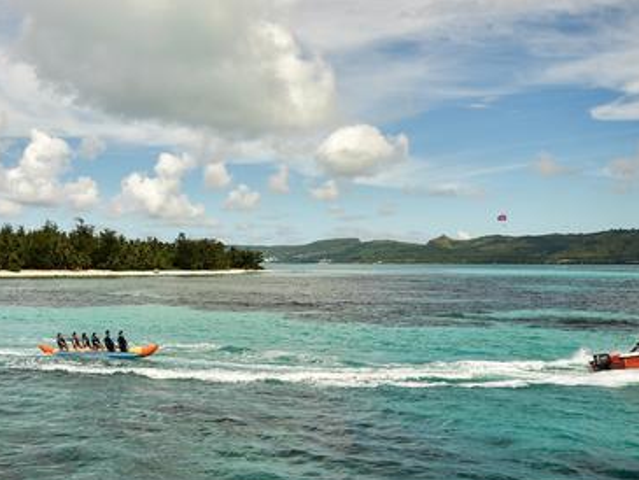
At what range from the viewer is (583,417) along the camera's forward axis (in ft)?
108

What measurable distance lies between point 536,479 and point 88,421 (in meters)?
19.4

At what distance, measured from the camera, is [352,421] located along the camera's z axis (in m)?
30.9

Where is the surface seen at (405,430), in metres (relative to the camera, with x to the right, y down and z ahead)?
(3.72, 8.46, 29.45)

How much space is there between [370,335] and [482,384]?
2423 centimetres

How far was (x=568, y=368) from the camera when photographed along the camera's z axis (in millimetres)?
47050

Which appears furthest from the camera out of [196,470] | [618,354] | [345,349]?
[345,349]

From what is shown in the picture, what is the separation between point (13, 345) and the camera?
5339 centimetres

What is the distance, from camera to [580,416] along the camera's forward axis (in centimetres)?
3331

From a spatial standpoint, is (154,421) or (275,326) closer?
(154,421)

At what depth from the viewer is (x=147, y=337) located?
6227 cm

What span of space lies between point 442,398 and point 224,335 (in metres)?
31.3

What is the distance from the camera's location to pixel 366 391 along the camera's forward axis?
123 ft

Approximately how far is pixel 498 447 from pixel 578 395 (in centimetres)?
1336

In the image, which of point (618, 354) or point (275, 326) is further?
point (275, 326)

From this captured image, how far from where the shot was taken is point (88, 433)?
2761 centimetres

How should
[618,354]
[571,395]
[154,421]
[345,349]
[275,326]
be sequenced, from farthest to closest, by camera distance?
[275,326], [345,349], [618,354], [571,395], [154,421]

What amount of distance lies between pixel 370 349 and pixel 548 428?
24.4m

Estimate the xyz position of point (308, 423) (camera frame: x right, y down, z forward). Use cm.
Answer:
(-52, 852, 3033)

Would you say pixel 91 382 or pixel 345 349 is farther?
pixel 345 349

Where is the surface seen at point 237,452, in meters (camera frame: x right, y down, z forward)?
(-3.20, 8.32, 25.13)

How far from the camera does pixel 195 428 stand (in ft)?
95.1

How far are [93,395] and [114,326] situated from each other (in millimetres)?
37560
